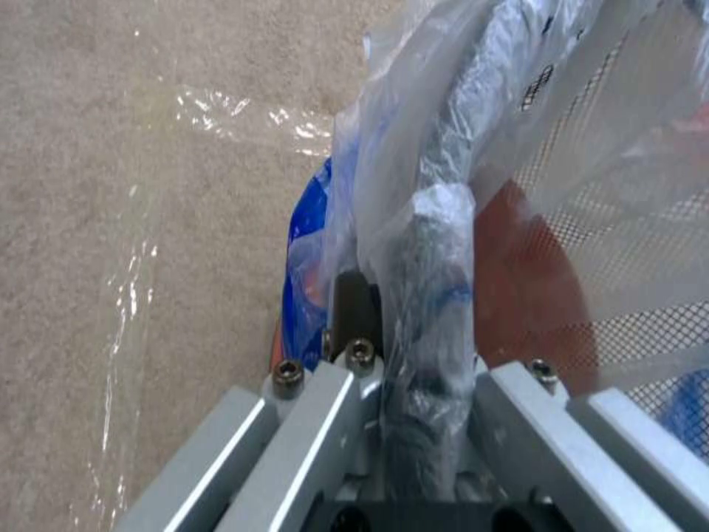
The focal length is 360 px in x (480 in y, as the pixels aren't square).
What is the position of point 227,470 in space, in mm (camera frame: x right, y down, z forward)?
(-25, 30, 70)

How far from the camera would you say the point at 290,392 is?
9.0 cm

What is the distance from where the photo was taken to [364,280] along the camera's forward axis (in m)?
0.116

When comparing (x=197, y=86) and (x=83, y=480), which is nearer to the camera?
(x=83, y=480)

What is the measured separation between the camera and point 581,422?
0.260 feet

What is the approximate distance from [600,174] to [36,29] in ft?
1.572

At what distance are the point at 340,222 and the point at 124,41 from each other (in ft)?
1.162

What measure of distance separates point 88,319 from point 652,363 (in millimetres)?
402

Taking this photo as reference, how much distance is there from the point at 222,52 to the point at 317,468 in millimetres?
412

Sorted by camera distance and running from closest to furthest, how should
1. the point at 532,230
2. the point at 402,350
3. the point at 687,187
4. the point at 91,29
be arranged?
the point at 402,350
the point at 687,187
the point at 532,230
the point at 91,29

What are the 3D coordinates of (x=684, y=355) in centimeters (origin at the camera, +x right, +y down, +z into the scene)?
(16.7, 3.5, 18.4)

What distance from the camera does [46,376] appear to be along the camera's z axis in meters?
0.289

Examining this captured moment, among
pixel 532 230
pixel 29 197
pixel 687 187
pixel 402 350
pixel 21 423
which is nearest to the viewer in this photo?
pixel 402 350

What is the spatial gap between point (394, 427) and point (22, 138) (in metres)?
0.401

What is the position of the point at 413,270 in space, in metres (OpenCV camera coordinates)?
(0.014, 0.001, 0.090)

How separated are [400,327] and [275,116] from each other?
0.352m

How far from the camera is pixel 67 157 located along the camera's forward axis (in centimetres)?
32.8

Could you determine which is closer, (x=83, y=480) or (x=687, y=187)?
(x=687, y=187)

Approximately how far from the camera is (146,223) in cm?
33.6

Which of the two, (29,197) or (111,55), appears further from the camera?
(111,55)

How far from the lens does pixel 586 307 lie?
21.5 centimetres

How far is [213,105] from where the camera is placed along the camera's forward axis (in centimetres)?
38.2

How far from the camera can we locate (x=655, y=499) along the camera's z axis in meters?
0.064
